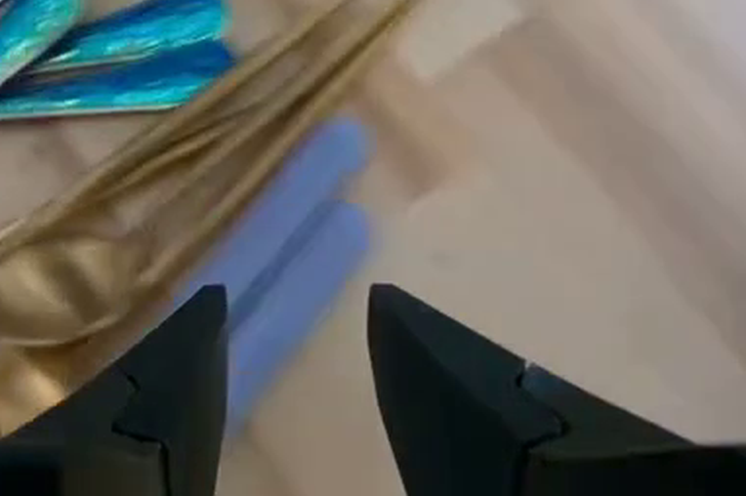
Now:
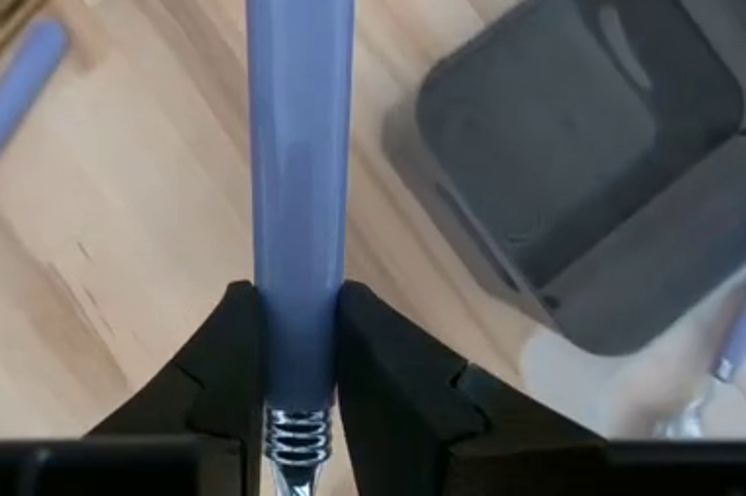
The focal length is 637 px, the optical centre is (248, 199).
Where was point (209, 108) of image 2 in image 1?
[661, 258]
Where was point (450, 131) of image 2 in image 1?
out of view
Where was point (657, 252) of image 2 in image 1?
out of view
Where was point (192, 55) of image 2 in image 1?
[615, 164]
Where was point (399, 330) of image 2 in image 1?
on the gripper
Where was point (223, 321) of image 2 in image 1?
on the gripper
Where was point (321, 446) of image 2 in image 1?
moved
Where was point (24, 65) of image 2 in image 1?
[323, 181]
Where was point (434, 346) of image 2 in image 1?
on the gripper
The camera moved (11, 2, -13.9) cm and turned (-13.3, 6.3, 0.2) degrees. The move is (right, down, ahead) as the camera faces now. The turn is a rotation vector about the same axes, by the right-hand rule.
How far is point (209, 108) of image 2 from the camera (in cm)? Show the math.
In image 1: (661, 258)
Lens distortion: small
Without the rotation = (661, 258) rotated by (13.3, -6.3, -0.2) degrees = (570, 109)
Shift in x = 570 - 209 = 361 px
Pixels from centre = 570 - 248 = 322 px
Depth = (focal length * move right - pixels from centre * move ahead) / shift = (637 * 11 - 322 * (-13.9)) / 361 = (7007 - (-4475.8)) / 361 = 11482.8 / 361 = 31.8 cm
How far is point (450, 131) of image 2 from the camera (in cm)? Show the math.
In image 1: out of view, so can't triangulate
Depth: about 32.3 cm
